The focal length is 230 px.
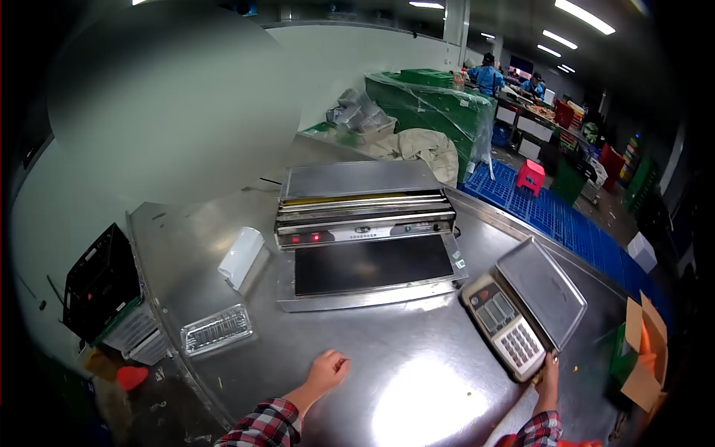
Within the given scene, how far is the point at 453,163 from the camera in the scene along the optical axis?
1.782 meters

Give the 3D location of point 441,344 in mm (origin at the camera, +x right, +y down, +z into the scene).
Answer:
(200, 303, 499)

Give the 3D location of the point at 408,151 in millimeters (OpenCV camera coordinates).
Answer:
(389, -614, 1839)

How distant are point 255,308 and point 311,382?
27.5 centimetres

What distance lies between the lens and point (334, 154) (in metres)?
1.161

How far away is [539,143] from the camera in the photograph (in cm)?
281.7

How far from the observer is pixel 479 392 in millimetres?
396

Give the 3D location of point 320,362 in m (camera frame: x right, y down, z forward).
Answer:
(-0.090, 0.302, 0.428)

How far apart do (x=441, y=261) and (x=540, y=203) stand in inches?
86.93

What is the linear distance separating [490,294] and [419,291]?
20.5cm

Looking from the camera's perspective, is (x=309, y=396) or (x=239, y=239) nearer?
(x=309, y=396)

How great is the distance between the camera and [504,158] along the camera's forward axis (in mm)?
2870

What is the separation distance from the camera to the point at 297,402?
0.345 m

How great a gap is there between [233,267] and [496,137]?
153.13 inches

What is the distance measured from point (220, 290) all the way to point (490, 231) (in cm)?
98.0

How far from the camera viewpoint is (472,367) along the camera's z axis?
448 millimetres

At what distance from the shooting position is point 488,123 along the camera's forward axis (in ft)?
5.726

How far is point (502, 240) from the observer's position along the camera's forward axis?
0.762 m

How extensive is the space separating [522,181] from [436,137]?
4.392 ft
